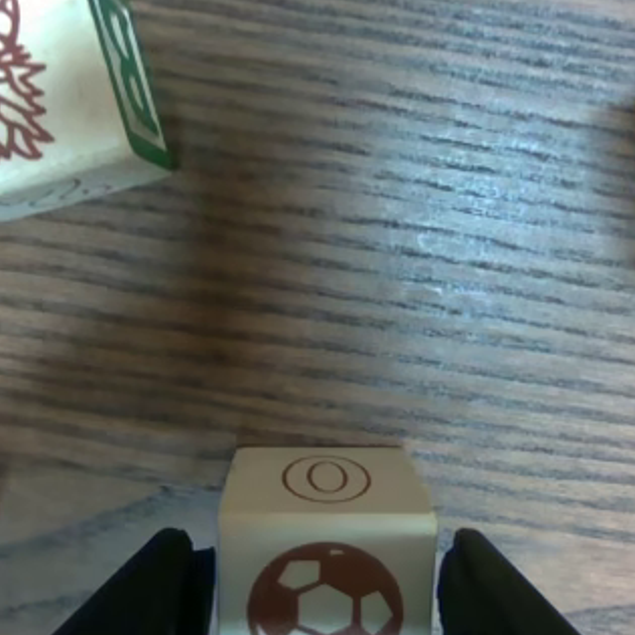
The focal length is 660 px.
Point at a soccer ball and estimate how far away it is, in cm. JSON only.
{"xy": [327, 613], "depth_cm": 8.9}
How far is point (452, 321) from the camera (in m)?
0.114
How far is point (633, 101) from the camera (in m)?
0.108
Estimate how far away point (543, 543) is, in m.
0.121
